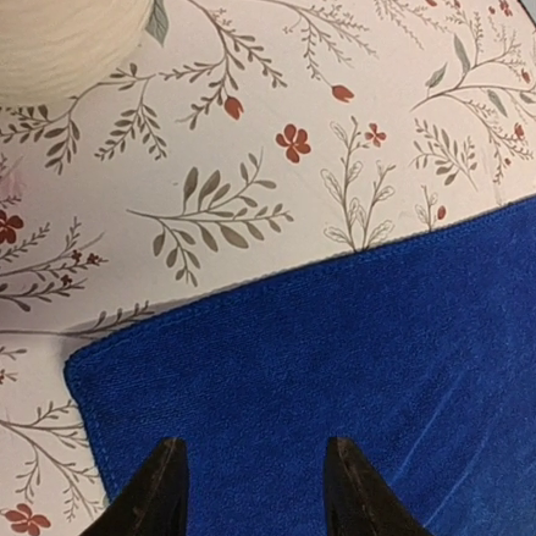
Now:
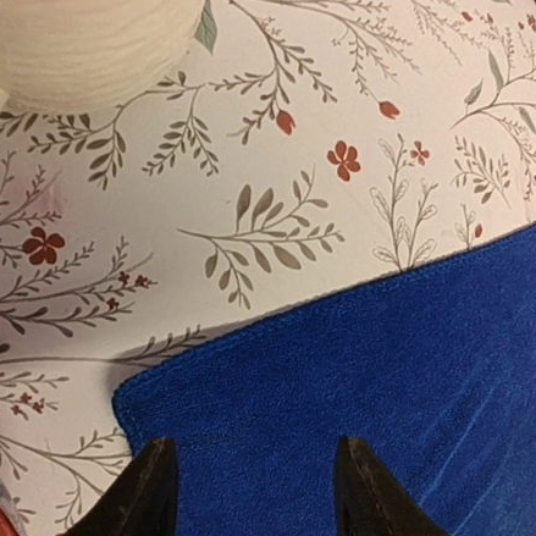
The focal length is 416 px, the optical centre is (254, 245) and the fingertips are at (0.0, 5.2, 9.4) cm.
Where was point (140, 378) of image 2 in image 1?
[89, 350]
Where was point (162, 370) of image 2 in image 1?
[111, 343]
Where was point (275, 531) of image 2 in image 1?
[230, 511]
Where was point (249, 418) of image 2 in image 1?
[198, 393]
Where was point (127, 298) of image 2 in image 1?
[79, 275]
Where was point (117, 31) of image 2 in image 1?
[57, 26]
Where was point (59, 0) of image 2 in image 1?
[1, 2]
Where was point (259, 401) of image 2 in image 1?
[207, 377]
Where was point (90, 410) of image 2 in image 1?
[46, 382]
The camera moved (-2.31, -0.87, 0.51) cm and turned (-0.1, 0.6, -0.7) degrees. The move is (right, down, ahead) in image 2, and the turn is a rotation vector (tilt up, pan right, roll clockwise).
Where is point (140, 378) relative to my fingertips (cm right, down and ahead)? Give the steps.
Match in image 1: (89, 350)
Lens distortion: too large to triangulate
Depth by eye ≈ 14.0 cm
Right of the camera ≈ -4.1 cm
Down from the camera ≈ 4.8 cm
From the fingertips = (right, down, depth) − fingertips = (-4.1, 4.8, 14.0) − (0.0, 5.2, 9.4) = (-4.1, -0.4, 4.6) cm
Would the fingertips close on that exact spot? no
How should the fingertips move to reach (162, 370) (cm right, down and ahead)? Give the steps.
Match in image 1: (111, 343)
Lens distortion: too large to triangulate
Depth by eye ≈ 14.3 cm
Right of the camera ≈ -3.3 cm
Down from the camera ≈ 4.5 cm
From the fingertips = (right, down, depth) − fingertips = (-3.3, 4.5, 14.3) − (0.0, 5.2, 9.4) = (-3.3, -0.7, 4.9) cm
Would the fingertips close on that exact spot? no
